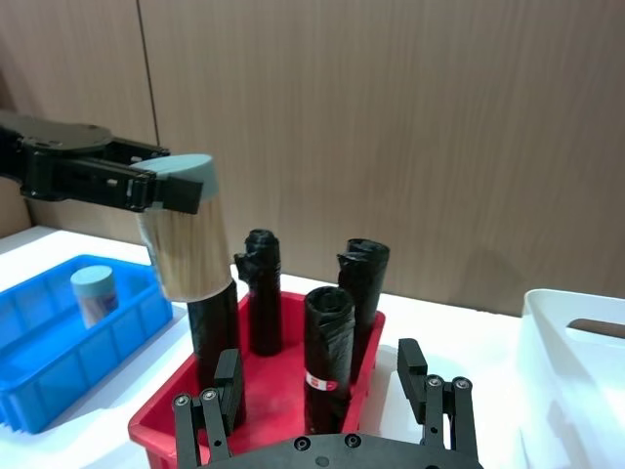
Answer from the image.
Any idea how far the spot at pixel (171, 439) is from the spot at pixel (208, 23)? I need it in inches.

About 21.6 inches apart.

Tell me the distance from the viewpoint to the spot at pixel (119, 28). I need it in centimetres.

Close to 62.0 centimetres.

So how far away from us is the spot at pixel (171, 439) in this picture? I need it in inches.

Approximately 11.8 inches.

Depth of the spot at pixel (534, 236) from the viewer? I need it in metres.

About 0.519 metres from the camera.

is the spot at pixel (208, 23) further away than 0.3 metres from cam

yep

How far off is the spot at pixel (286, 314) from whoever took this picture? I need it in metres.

0.496 metres or so.

